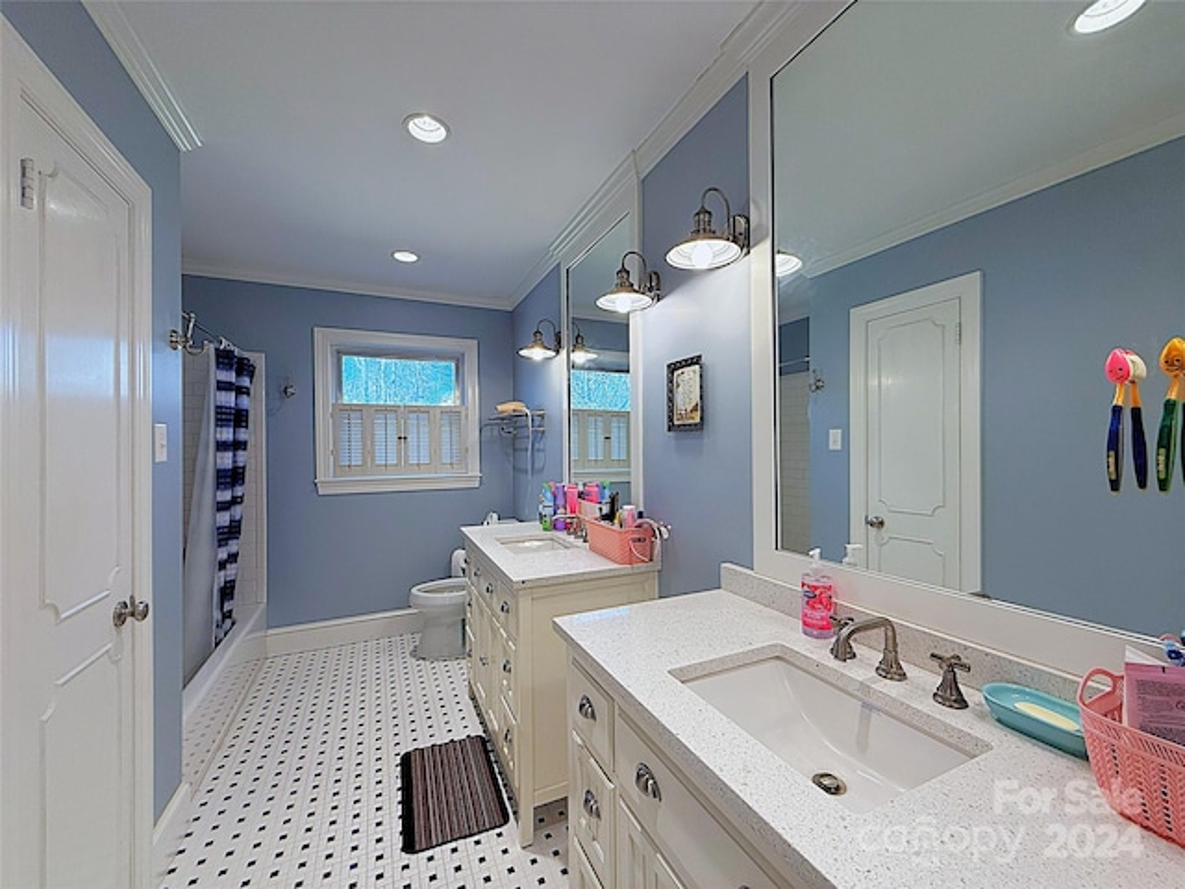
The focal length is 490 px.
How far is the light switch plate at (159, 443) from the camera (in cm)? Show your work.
Opposite edges: (159, 423), (160, 463)
Actual size ≈ 13.3 cm
Size in the image = √((160 - 159)² + (463 - 423)²) = 40 px
Distance = focal length × actual size / size in the image = 490 × 13.3 / 40 = 162.9 cm
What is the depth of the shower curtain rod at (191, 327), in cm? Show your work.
Opposite edges: (184, 311), (239, 353)
Actual size ≈ 24.4 cm
Size in the image = √((239 - 184)² + (353 - 311)²) = 69 px
Distance = focal length × actual size / size in the image = 490 × 24.4 / 69 = 173.3 cm
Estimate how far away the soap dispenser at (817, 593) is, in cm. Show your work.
Opposite edges: (817, 548), (817, 639)
Actual size ≈ 21.7 cm
Size in the image = 639 - 548 = 91 px
Distance = focal length × actual size / size in the image = 490 × 21.7 / 91 = 116.8 cm
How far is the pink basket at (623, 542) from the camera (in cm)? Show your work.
Opposite edges: (587, 540), (654, 545)
Actual size ≈ 25.6 cm
Size in the image = √((654 - 587)² + (545 - 540)²) = 67 px
Distance = focal length × actual size / size in the image = 490 × 25.6 / 67 = 187.2 cm
